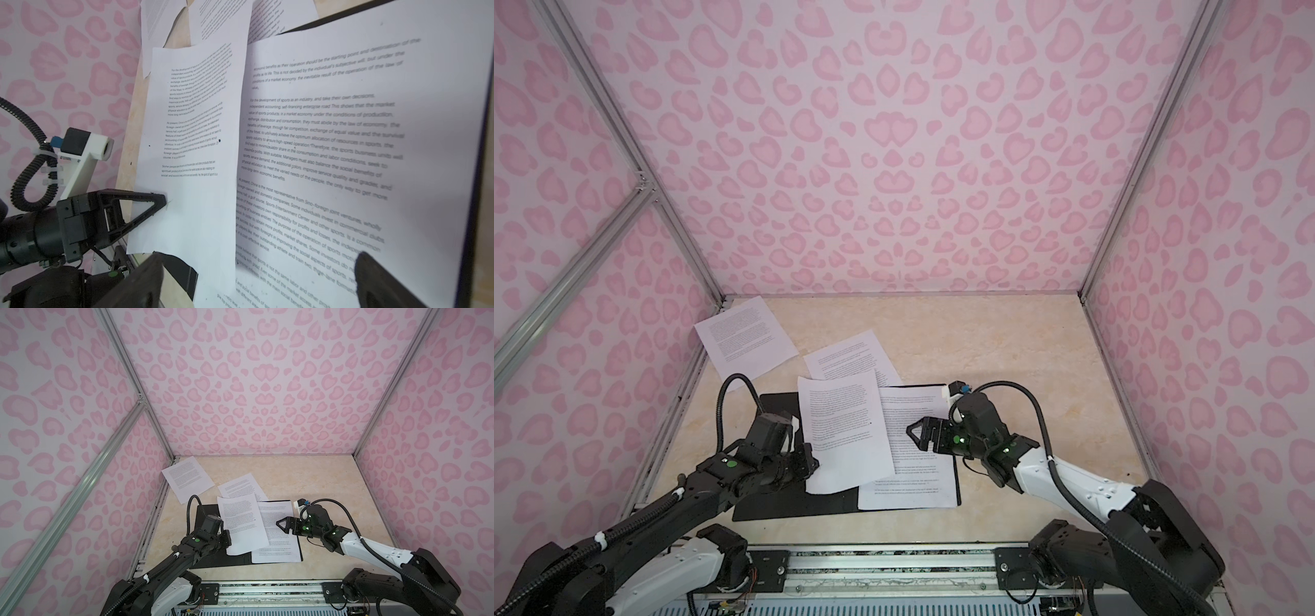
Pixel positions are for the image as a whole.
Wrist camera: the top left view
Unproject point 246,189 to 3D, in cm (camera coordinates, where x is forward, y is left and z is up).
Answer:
(21.2, 0.0, -3.4)

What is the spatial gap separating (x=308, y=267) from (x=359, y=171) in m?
0.080

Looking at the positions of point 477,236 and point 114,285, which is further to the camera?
point 114,285

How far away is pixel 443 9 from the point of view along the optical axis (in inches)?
4.51

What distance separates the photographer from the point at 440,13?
0.115 meters

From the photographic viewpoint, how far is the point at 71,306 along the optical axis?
0.315 meters

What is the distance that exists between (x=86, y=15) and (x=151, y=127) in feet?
1.385

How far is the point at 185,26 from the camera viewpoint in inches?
15.16

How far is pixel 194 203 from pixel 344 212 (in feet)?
0.628

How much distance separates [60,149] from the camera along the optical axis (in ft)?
0.869

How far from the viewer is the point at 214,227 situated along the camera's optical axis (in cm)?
23.8

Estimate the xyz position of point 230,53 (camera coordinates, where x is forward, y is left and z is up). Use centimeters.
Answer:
(26.2, 2.1, 12.2)

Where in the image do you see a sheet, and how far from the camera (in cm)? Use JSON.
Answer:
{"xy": [195, 141], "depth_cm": 28.9}

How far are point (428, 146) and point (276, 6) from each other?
0.198 m

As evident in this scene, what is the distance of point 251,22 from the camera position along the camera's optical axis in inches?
9.76

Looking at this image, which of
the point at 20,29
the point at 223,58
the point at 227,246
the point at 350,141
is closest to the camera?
the point at 350,141

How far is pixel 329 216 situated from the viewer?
152 mm

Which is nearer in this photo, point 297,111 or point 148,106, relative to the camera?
point 297,111
